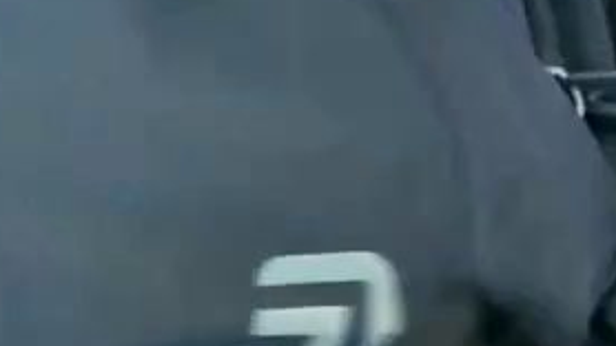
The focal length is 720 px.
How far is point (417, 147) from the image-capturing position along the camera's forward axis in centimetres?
10.8

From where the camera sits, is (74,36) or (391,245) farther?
(74,36)

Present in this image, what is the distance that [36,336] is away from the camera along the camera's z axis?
0.126 meters

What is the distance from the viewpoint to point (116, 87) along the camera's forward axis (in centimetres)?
13.2

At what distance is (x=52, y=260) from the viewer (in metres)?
0.128

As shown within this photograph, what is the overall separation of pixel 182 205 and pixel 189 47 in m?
0.028

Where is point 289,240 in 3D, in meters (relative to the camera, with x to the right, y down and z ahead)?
(-0.002, 0.010, 0.112)

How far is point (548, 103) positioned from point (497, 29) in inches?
0.60

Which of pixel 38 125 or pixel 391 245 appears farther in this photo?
pixel 38 125

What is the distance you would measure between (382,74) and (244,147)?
0.081 feet

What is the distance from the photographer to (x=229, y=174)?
0.118m

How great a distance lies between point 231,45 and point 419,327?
0.205ft

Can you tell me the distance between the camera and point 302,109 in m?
0.117

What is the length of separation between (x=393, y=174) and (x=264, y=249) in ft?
0.075

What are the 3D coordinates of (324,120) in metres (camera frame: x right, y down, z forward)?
(0.003, -0.008, 0.115)

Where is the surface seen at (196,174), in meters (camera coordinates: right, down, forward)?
(-0.017, 0.000, 0.121)

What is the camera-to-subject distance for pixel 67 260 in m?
0.127

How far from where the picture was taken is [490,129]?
4.11 inches

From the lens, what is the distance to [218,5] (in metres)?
0.131

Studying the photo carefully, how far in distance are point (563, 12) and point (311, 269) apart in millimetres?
71
